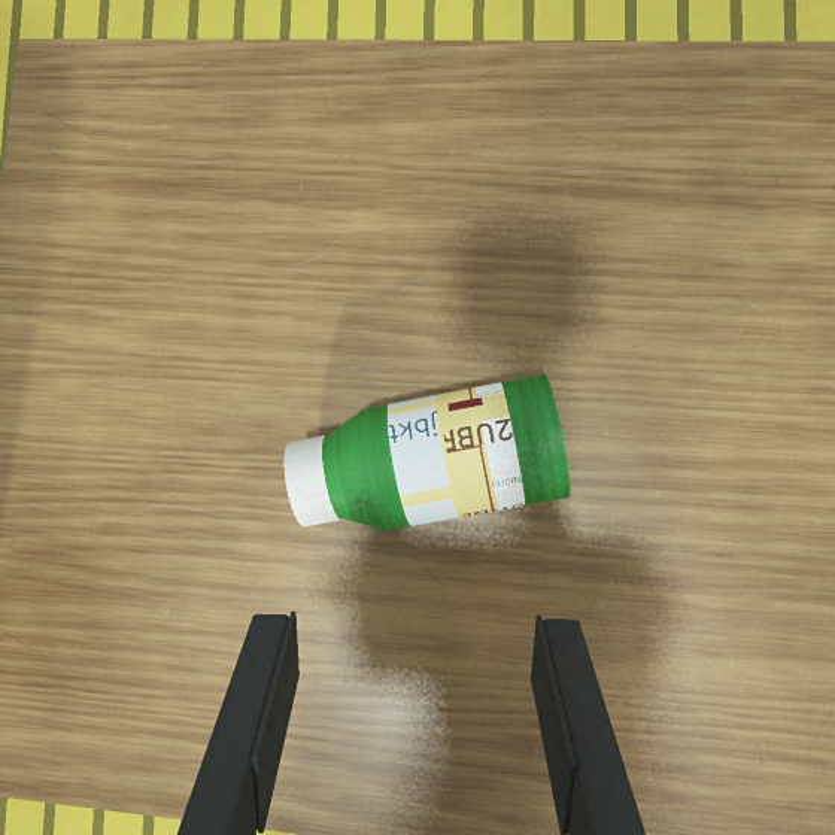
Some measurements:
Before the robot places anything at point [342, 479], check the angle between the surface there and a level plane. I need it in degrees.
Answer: 26 degrees
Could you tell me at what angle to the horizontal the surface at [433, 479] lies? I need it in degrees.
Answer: 21 degrees
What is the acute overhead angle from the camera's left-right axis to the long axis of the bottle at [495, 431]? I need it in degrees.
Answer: 10 degrees
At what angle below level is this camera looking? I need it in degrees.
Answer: 82 degrees
